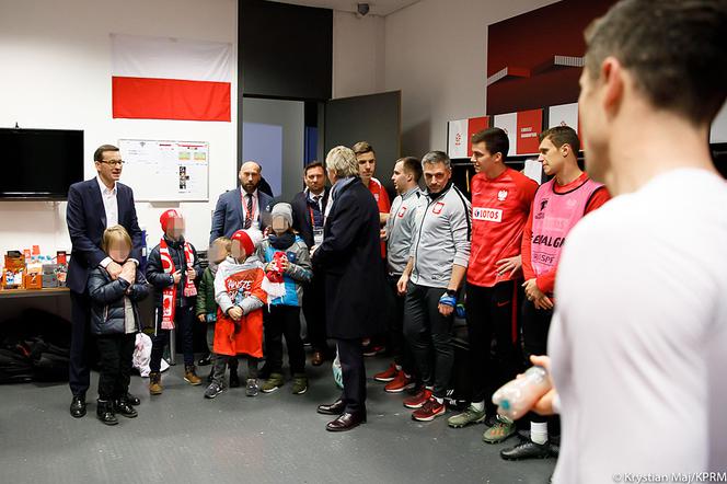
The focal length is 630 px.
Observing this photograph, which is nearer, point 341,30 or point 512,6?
point 512,6

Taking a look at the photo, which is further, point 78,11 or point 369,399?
point 78,11

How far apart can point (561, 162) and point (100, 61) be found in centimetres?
418

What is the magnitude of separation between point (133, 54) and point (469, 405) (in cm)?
413

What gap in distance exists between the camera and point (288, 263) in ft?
13.6

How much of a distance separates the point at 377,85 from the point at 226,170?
76.1 inches

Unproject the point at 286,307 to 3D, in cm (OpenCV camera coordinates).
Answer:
(-52, 44, 421)

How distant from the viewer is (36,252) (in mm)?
4977

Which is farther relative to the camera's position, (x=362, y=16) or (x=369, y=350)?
(x=362, y=16)

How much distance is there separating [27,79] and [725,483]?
5664 mm

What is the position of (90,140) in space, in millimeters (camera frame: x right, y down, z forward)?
(-2339, -867, 5375)

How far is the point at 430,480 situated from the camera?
2918 mm

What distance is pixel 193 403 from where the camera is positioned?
3.99 metres

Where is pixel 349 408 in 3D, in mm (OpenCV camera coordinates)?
(-79, 959, 3605)

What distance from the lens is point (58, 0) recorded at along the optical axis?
522 cm

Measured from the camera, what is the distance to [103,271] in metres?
3.59

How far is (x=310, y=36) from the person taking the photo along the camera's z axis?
634cm

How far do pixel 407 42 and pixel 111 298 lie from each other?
4.07 m

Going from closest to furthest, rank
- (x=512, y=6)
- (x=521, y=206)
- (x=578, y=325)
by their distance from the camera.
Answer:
(x=578, y=325), (x=521, y=206), (x=512, y=6)

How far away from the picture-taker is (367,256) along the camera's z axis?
11.4 ft

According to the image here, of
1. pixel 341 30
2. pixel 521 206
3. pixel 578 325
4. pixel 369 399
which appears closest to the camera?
pixel 578 325

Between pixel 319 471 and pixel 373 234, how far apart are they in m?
1.28

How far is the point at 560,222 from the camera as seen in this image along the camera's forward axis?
2.96m
